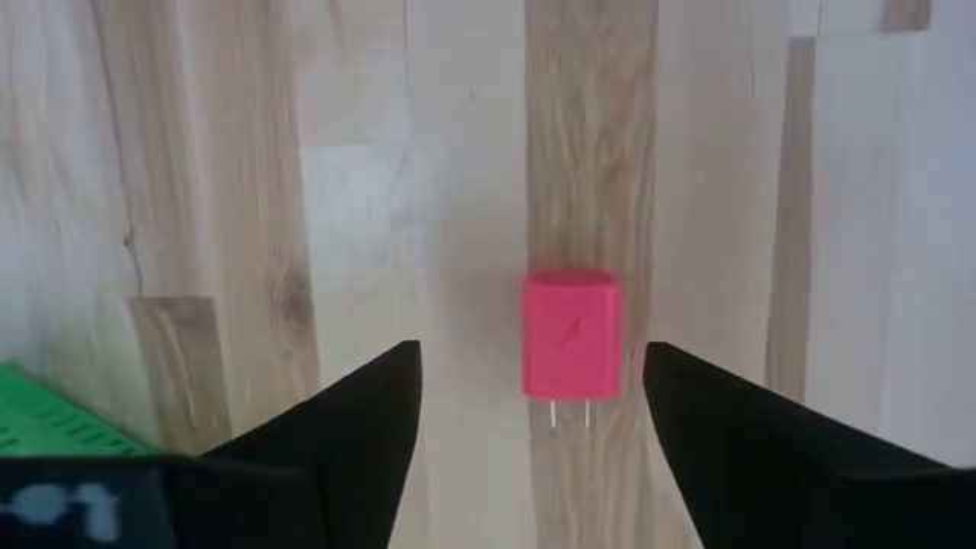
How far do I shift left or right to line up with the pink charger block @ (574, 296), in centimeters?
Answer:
1.6 centimeters right
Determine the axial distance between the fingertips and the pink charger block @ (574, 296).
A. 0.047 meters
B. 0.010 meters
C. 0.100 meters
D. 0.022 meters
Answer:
A
